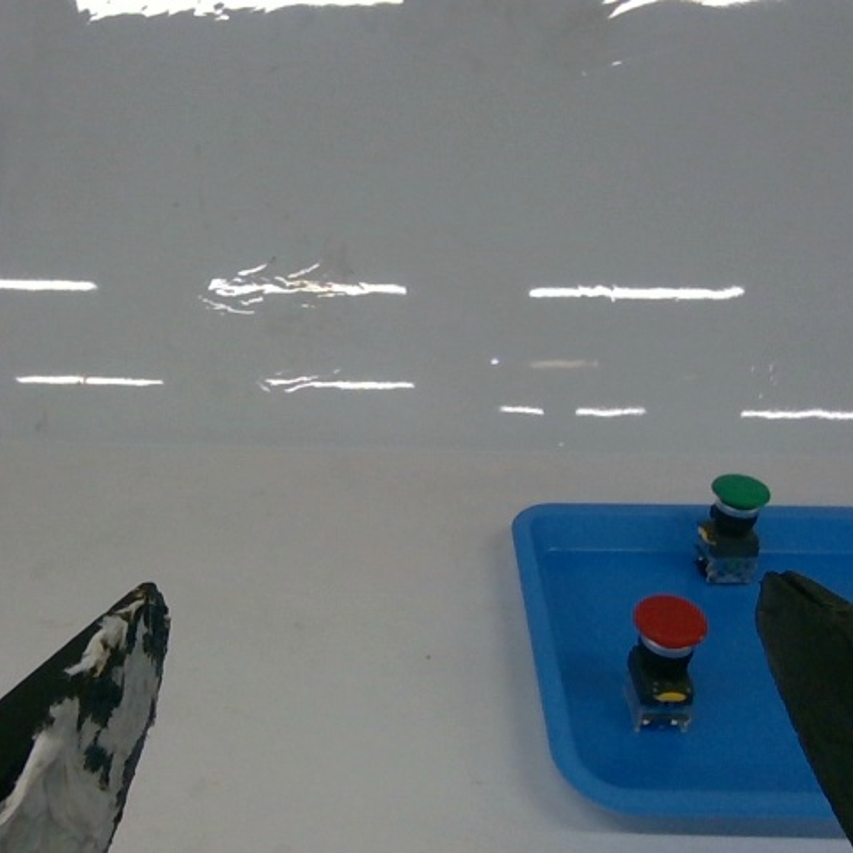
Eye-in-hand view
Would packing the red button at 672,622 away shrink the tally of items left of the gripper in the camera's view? no
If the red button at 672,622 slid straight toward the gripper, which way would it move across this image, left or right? left
